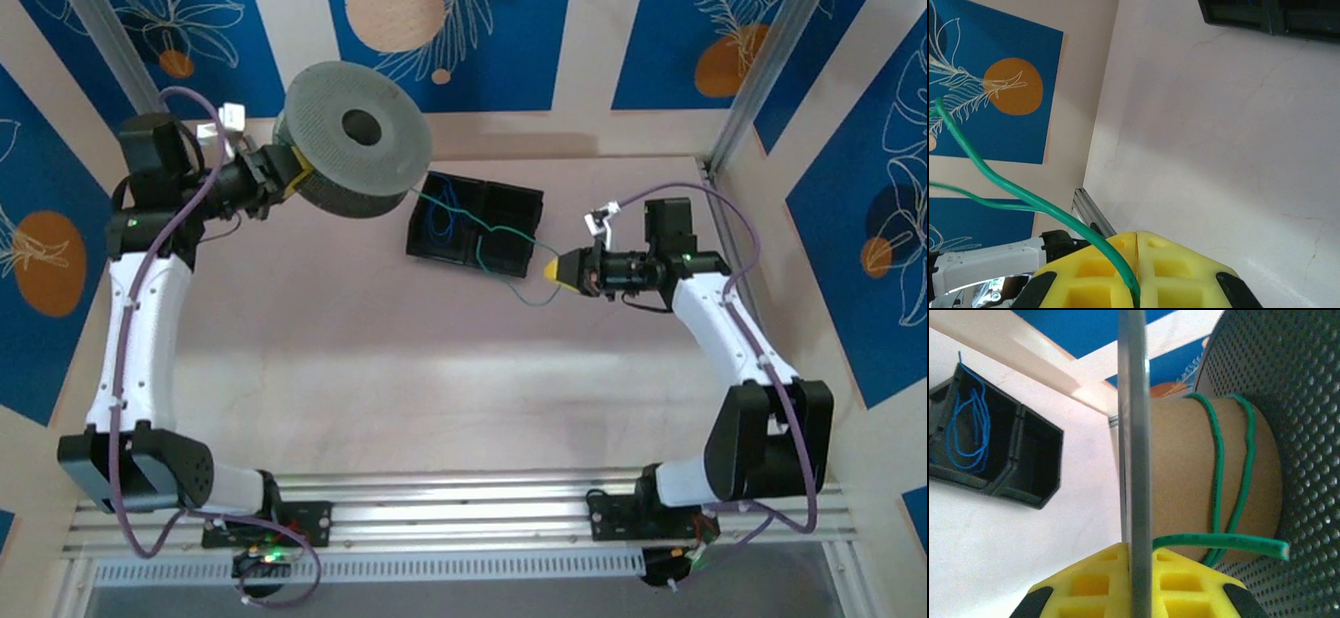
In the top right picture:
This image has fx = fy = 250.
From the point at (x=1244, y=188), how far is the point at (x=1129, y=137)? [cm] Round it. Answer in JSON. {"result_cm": 32}
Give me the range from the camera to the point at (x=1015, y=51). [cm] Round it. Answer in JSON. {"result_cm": 71}
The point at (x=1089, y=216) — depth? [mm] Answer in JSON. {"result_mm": 748}
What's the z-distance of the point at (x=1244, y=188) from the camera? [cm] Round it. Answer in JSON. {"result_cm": 30}
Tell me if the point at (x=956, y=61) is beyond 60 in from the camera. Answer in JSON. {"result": false}
